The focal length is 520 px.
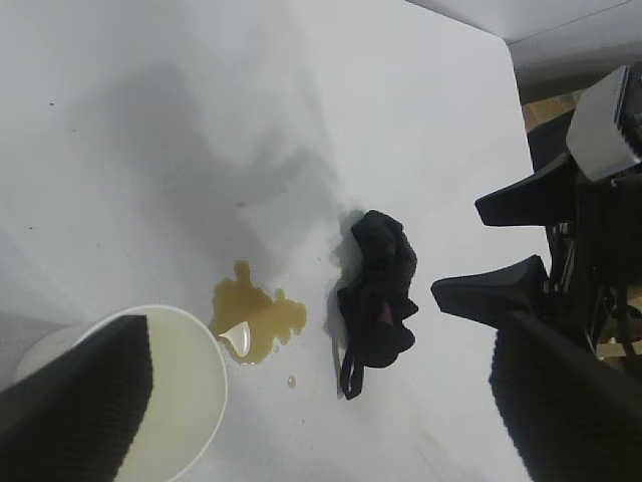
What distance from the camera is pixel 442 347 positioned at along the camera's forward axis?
48.4 cm

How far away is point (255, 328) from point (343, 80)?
22.9 cm

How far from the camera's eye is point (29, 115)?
0.250 meters

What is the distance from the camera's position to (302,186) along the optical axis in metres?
0.380

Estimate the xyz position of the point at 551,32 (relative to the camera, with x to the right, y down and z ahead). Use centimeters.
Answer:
(32.4, -26.9, 70.6)

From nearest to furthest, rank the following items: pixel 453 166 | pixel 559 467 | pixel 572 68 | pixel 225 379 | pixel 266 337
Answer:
pixel 559 467
pixel 225 379
pixel 266 337
pixel 453 166
pixel 572 68

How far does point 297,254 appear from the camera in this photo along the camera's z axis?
1.201 ft

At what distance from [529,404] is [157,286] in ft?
0.760

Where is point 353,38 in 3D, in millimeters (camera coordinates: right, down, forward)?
(28, -167, 451)

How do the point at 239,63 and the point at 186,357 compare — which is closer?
the point at 186,357

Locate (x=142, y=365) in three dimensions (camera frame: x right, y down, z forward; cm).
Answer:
(-3.9, 3.1, 10.9)

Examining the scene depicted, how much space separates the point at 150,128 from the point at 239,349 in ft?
0.487

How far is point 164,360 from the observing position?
0.770 ft

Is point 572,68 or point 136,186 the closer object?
point 136,186

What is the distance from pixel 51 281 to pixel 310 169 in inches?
7.92

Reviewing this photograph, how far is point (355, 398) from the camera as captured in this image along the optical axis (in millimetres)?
390

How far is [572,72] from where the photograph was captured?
2.900 ft

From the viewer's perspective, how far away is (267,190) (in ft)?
1.161

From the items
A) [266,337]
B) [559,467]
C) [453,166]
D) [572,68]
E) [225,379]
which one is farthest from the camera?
[572,68]

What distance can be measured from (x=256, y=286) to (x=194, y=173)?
0.086m

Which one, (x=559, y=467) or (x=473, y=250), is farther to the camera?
(x=473, y=250)

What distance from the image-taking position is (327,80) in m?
0.418

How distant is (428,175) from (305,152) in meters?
0.173
